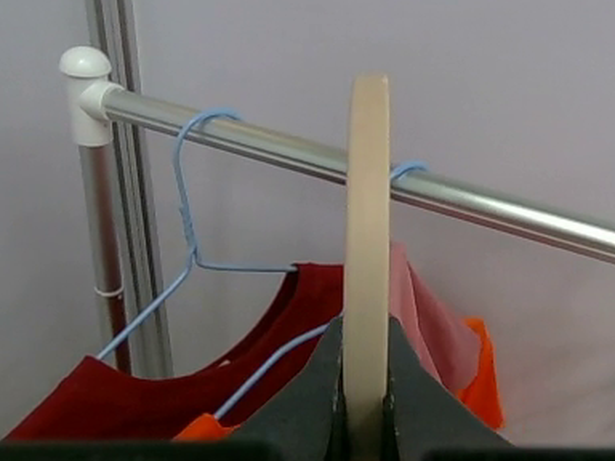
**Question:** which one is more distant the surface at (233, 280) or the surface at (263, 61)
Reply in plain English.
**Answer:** Looking at the surface at (233, 280) and the surface at (263, 61), the one further back is the surface at (233, 280).

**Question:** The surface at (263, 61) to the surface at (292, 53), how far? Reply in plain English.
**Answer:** The 3D distance between the surface at (263, 61) and the surface at (292, 53) comes to 3.2cm.

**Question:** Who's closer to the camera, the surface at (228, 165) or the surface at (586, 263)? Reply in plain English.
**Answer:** In the comparison between the surface at (228, 165) and the surface at (586, 263), the closer to the camera is the surface at (586, 263).

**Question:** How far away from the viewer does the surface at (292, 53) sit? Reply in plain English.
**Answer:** The scene depth at the surface at (292, 53) is 57.9cm.

